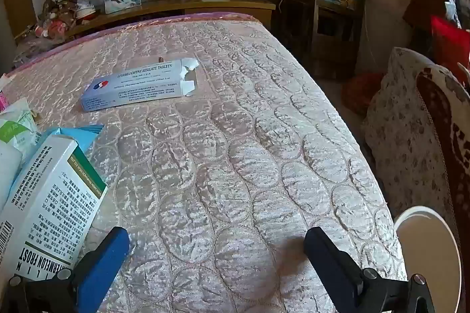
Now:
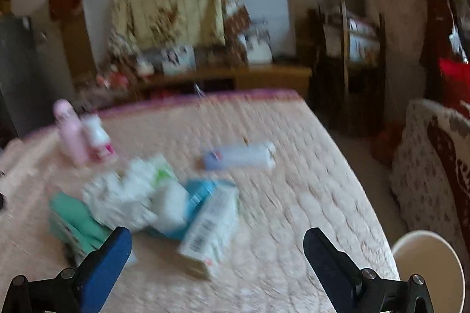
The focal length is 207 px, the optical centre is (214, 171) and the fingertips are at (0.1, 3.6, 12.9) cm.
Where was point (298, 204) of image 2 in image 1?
[229, 166]
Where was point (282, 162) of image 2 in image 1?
[210, 88]
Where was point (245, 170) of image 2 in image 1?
[144, 105]
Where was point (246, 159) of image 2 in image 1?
[145, 86]
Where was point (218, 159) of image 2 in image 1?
[101, 89]
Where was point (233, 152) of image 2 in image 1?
[128, 77]
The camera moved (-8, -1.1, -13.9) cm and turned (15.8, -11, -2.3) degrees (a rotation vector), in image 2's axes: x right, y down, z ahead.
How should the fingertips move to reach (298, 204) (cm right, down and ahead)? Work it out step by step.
In image 1: (229, 166)
Lens distortion: too large to triangulate
Estimated depth ≈ 26.4 cm
Right of the camera ≈ 11.5 cm
Down from the camera ≈ 4.6 cm
Offset = (right, down, depth) - fingertips = (11.5, 4.6, 26.4) - (0.1, 3.6, 12.9) = (11.4, 1.0, 13.5) cm
Would the fingertips close on that exact spot? no
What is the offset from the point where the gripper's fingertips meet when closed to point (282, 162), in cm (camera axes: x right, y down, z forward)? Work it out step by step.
In image 1: (210, 88)
Lens distortion: too large to triangulate
Estimated depth ≈ 34.3 cm
Right of the camera ≈ 11.8 cm
Down from the camera ≈ -1.5 cm
Offset = (right, down, depth) - fingertips = (11.8, -1.5, 34.3) - (0.1, 3.6, 12.9) = (11.7, -5.1, 21.4) cm
Would the fingertips close on that exact spot? no
